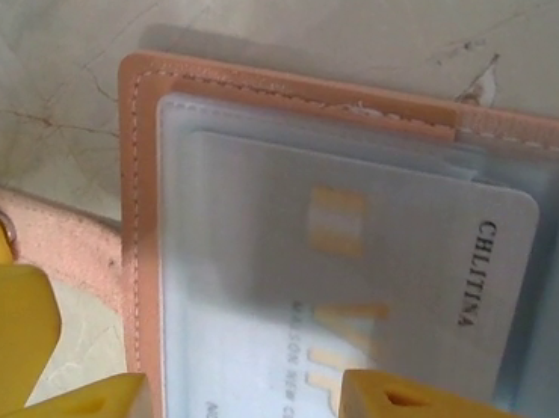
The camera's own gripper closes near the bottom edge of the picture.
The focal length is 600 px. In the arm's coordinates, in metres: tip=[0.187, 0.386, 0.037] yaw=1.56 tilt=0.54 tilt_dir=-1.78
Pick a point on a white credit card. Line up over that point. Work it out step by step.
White credit card: at (313, 266)
Spot straight below the gripper: (294, 345)
Error right in the picture ≈ 0.004 m
Error up in the picture ≈ 0.017 m
Picture right, in the arm's axes = (cos(yaw), sin(yaw)) = (cos(1.56), sin(1.56)) = (0.011, 1.000)
Picture up, in the arm's axes = (-sin(yaw), cos(yaw)) = (-1.000, 0.011)
Move = error right · picture right + error up · picture up = 0.004 · (0.011, 1.000) + 0.017 · (-1.000, 0.011) = (-0.017, 0.004) m
Goal = tip + move = (0.187, 0.386) + (-0.017, 0.004) = (0.170, 0.390) m
Length of the move = √((-0.017)² + 0.004²) = 0.017 m
Lined up before moving (within 0.02 m)? 0.017 < 0.02, so yes
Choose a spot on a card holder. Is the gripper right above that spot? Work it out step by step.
Card holder: at (283, 193)
Spot straight below the gripper: (294, 345)
Error right in the picture ≈ -0.002 m
Error up in the picture ≈ 0.029 m
Picture right, in the arm's axes = (cos(yaw), sin(yaw)) = (cos(1.56), sin(1.56)) = (0.011, 1.000)
Picture up, in the arm's axes = (-sin(yaw), cos(yaw)) = (-1.000, 0.011)
Move = error right · picture right + error up · picture up = -0.002 · (0.011, 1.000) + 0.029 · (-1.000, 0.011) = (-0.029, -0.002) m
Goal = tip + move = (0.187, 0.386) + (-0.029, -0.002) = (0.158, 0.384) m
Length of the move = √((-0.029)² + (-0.002)²) = 0.029 m
Lined up (within 0.02 m)? 0.029 ≥ 0.02, so no
